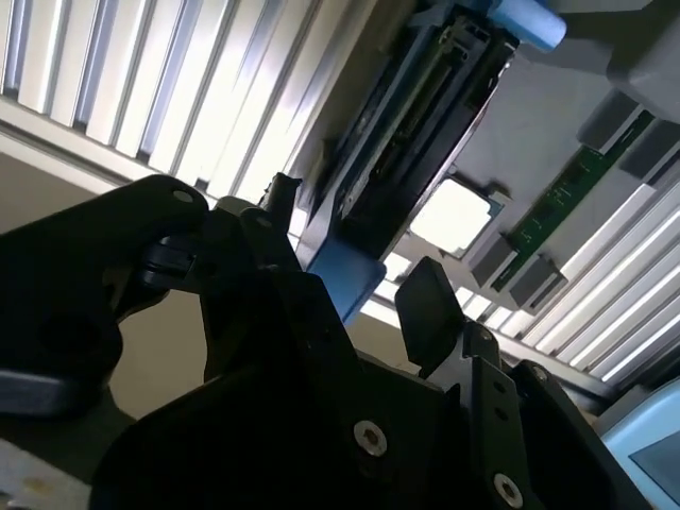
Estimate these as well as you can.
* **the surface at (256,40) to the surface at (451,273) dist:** 7.8 inches
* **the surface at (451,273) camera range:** 12.1 inches
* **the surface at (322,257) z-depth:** 5.1 inches
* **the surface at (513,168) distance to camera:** 10.4 inches
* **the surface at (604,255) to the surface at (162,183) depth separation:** 8.0 inches
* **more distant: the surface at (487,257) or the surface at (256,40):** the surface at (487,257)
